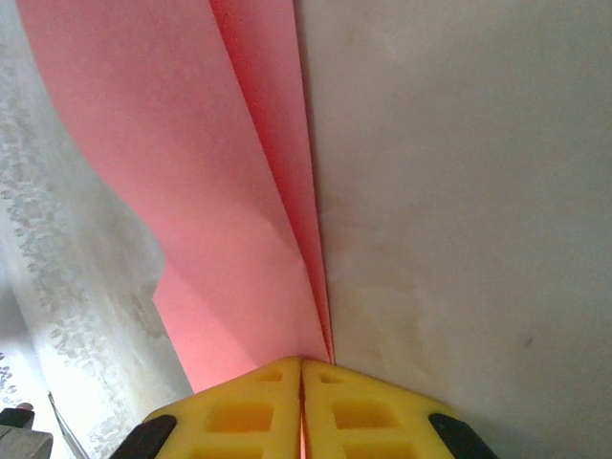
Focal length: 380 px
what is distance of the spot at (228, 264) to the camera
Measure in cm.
10.1 cm
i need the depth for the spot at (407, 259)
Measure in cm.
6.4 cm
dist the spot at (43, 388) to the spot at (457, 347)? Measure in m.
0.760 m
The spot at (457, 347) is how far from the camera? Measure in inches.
2.5 in
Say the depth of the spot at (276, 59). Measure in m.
0.069 m
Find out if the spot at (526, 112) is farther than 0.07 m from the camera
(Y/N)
N
